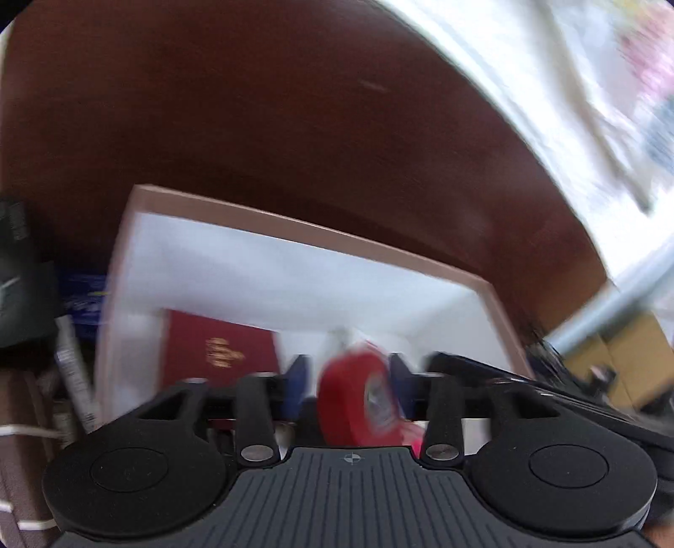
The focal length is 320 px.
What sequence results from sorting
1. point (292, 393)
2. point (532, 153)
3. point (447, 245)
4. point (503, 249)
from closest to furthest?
point (292, 393)
point (532, 153)
point (447, 245)
point (503, 249)

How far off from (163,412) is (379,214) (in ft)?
0.541

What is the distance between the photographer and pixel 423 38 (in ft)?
0.373

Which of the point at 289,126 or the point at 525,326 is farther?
the point at 525,326

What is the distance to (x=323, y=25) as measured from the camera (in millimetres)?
101

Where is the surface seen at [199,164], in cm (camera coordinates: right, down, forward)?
(-7.6, -6.2, 13.8)

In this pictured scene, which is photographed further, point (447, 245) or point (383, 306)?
point (383, 306)

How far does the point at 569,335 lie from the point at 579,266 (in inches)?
22.83

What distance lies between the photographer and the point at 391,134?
154 mm

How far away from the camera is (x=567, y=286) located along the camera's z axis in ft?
1.259

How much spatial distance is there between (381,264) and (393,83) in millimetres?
121

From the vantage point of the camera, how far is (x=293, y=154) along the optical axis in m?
0.150

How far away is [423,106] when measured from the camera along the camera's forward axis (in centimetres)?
14.3

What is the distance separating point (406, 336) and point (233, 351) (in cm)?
20.0

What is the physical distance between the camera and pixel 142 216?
123 millimetres

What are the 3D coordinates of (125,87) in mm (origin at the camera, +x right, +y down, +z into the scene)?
(-100, -90, 92)

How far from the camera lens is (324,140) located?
5.84 inches

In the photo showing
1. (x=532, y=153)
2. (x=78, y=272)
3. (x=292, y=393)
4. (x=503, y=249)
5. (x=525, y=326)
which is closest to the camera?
(x=292, y=393)

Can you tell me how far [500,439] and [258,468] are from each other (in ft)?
0.177

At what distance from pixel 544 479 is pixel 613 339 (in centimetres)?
145.2

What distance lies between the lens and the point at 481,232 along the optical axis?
9.34 inches

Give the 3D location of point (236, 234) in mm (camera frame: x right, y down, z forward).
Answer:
(-59, -27, 157)

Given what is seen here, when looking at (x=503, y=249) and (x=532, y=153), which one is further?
(x=503, y=249)
